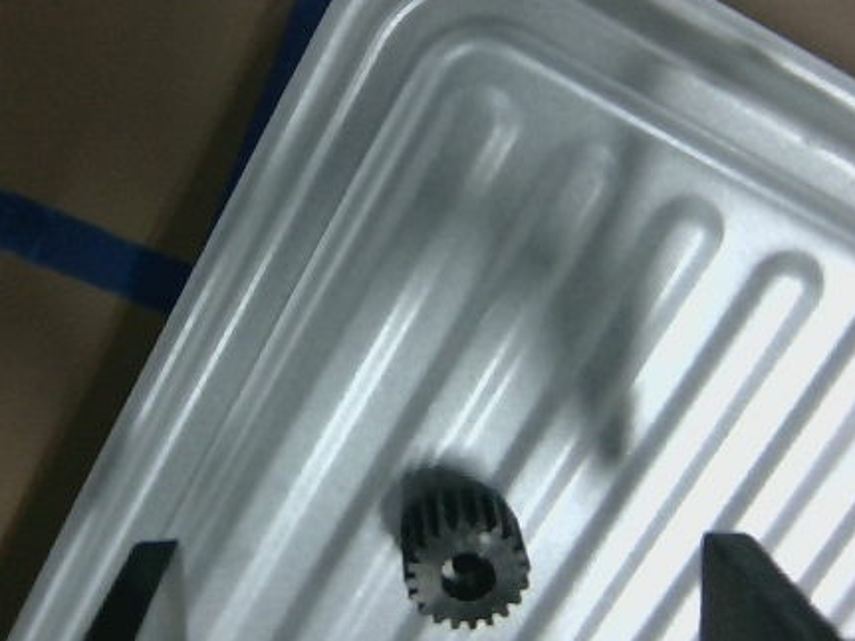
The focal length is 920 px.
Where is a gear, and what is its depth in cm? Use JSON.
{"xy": [465, 550], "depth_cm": 15.6}
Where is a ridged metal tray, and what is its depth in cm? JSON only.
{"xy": [566, 241], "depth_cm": 15.5}
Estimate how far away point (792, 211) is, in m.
0.154
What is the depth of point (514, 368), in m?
0.160
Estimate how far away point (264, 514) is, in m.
0.166
